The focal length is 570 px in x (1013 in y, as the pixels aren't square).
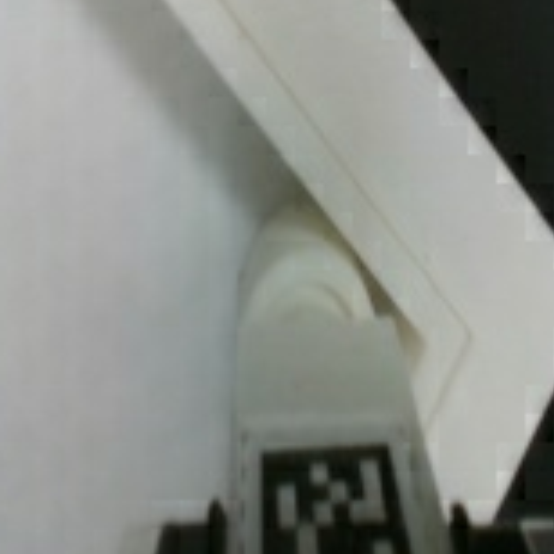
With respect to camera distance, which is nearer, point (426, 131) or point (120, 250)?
point (426, 131)

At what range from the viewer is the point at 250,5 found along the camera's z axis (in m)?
0.112

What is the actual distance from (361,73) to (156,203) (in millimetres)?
58

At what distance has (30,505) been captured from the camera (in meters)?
0.157

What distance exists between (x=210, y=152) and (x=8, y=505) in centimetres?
7.7

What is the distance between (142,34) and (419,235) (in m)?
0.071

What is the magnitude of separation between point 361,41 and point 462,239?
33 mm

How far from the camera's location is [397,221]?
0.120 metres

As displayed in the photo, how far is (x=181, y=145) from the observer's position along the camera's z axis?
0.143 metres

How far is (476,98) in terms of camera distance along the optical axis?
0.144 m

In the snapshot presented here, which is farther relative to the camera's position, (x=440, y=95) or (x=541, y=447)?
(x=541, y=447)

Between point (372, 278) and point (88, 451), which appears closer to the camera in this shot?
point (372, 278)

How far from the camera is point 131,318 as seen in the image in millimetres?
150

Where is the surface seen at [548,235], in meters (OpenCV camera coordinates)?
(0.059, -0.005, 0.121)

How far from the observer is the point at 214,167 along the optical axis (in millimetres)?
143

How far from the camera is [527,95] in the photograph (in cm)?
14.4

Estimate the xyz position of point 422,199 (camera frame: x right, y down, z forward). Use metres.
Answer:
(0.031, -0.009, 0.119)

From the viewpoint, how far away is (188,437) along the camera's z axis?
0.509ft

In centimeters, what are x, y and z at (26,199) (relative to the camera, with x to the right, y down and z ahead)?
(-6.2, -1.1, 14.4)

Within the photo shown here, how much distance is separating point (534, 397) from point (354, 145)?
5.3cm

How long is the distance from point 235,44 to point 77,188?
0.053 metres
